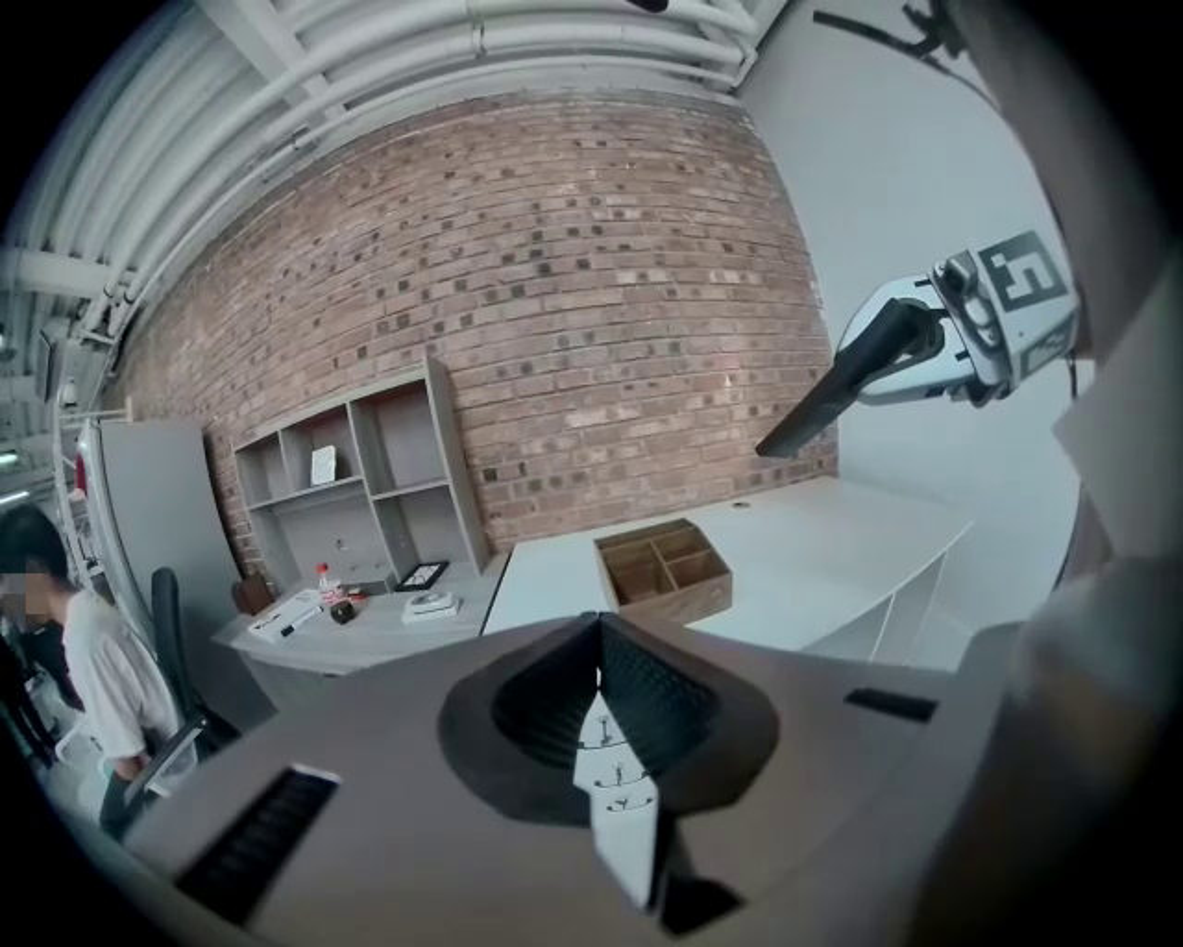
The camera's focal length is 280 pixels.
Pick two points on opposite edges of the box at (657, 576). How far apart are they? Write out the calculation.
True size ≈ 20.2 cm
Endpoints: (612, 588), (724, 561)
Size in pixels = √((724 - 612)² + (588 - 561)²) = 115 px
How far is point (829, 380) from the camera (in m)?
0.187
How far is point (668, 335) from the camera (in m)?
0.789
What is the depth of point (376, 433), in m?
0.711
